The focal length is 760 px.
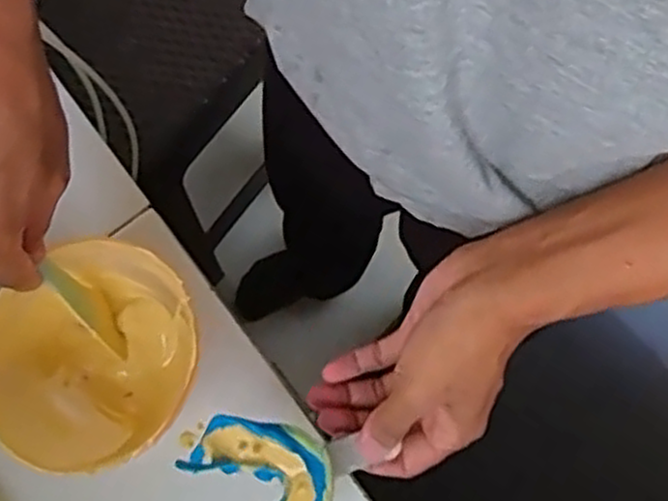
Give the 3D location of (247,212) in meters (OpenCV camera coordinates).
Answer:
(-0.142, -0.064, 1.228)

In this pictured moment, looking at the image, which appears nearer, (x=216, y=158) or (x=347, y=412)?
(x=347, y=412)

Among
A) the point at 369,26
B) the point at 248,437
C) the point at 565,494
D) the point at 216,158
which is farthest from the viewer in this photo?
the point at 565,494

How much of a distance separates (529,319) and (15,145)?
25.3 centimetres

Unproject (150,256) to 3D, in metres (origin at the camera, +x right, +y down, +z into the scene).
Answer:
(-0.102, 0.003, 0.416)

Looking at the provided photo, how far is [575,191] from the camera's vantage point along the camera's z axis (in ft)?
1.35

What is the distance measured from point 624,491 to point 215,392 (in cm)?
117.9

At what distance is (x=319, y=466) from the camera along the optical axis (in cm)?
41.2

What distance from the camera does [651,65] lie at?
25.7cm

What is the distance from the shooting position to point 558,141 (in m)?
0.34

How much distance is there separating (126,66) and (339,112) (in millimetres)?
593

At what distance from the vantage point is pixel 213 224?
1168 mm

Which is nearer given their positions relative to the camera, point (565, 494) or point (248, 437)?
point (248, 437)

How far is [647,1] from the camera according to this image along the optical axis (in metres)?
0.23

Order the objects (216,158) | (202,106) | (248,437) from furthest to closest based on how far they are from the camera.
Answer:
(216,158) > (202,106) > (248,437)

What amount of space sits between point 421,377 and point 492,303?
0.05 m

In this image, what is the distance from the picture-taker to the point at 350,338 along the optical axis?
128.1 centimetres

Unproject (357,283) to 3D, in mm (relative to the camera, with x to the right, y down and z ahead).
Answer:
(35, 51, 1266)

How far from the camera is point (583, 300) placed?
1.220 ft

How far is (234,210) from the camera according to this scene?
1.19 m

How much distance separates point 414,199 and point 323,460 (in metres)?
0.15

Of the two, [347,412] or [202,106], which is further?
[202,106]

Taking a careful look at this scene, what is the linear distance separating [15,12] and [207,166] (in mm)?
836
